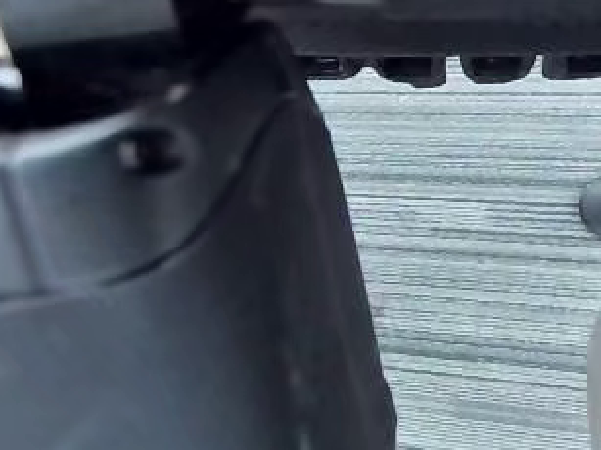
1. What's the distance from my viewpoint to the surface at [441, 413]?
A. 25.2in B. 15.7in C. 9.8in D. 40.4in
A. 25.2in
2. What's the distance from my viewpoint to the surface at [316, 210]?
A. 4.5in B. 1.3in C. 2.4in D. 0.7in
C. 2.4in
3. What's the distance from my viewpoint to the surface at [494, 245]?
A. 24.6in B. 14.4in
A. 24.6in
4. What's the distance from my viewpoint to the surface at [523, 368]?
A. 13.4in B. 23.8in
B. 23.8in
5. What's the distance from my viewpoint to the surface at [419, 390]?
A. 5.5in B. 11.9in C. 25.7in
C. 25.7in
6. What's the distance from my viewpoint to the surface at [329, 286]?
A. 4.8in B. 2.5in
B. 2.5in
